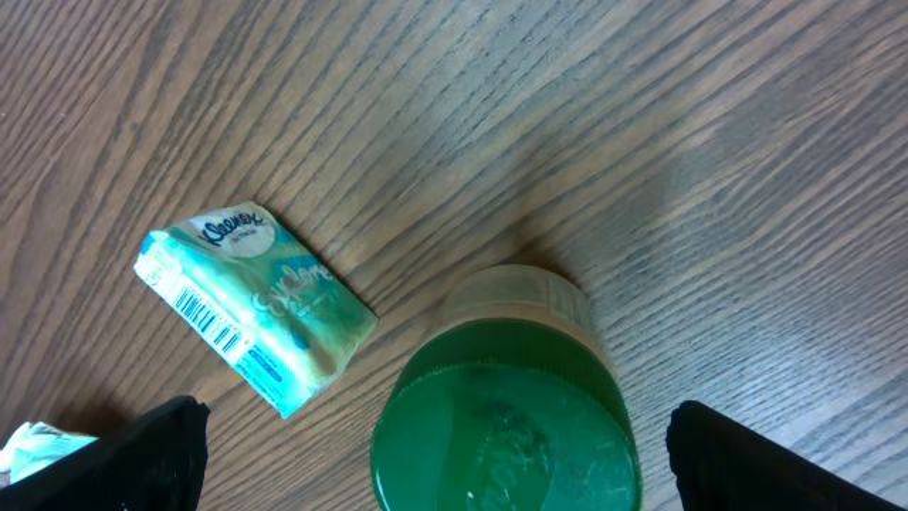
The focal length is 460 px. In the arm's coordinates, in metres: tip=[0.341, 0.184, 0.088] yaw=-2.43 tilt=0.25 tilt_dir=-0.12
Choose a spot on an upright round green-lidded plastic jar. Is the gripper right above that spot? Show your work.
Upright round green-lidded plastic jar: at (500, 427)
Where the gripper would land: (456, 397)
Offset right in the image ≈ 0.010 m
Offset up in the image ≈ -0.006 m
Image right, in the arm's axes = (cos(yaw), sin(yaw)) = (cos(-2.43), sin(-2.43)) = (-0.757, -0.653)
Image up, in the arm's axes = (-sin(yaw), cos(yaw)) = (0.653, -0.757)
Move = offset right × image right + offset up × image up = 0.010 × (-0.757, -0.653) + (-0.006) × (0.653, -0.757) = (-0.011, -0.002) m
Goal = tip + move = (0.341, 0.184) + (-0.011, -0.002) = (0.330, 0.182) m
Length of the move = √((-0.011)² + (-0.002)²) = 0.011 m
Lined up (within 0.02 m)? 0.011 < 0.02, so yes
